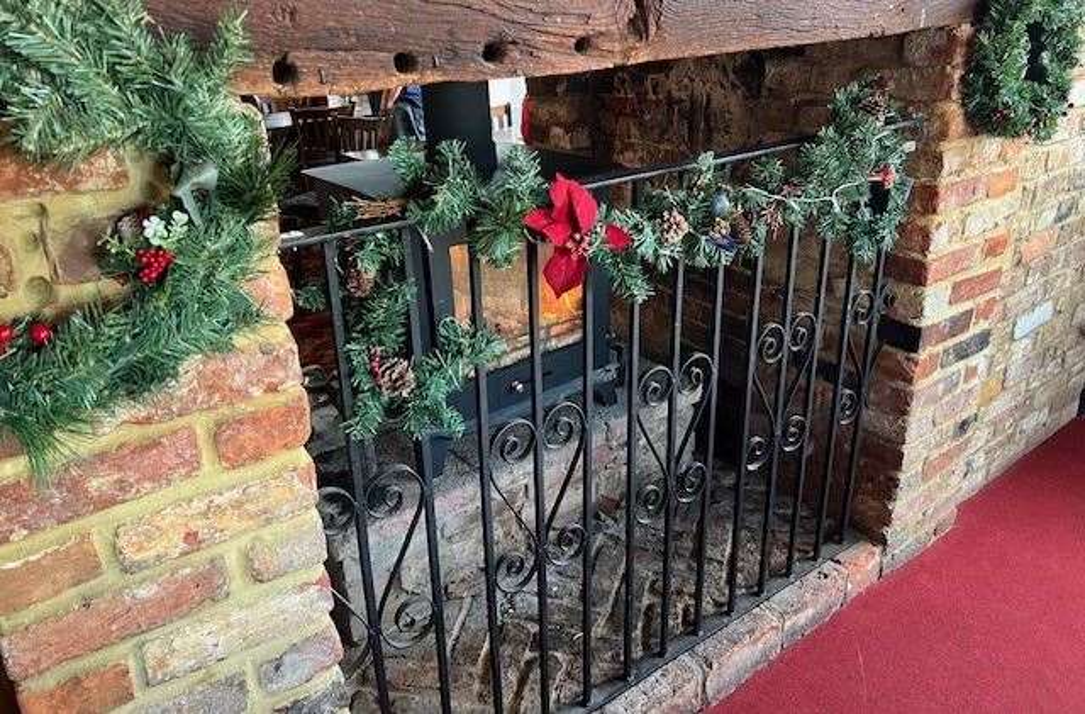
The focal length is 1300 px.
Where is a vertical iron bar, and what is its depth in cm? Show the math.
Position in the image: (587, 482)
Endpoints: (587, 702), (590, 268)
Size in the image = sqrt((590 - 587)^2 + (702 - 268)^2) = 434 px
Actual size: about 72.3 cm
Depth = focal length * actual size / size in the image = 1300 * 72.3 / 434 = 216.6 cm
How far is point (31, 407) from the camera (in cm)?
140.2
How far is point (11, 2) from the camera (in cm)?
129.5
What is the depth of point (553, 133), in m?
3.075
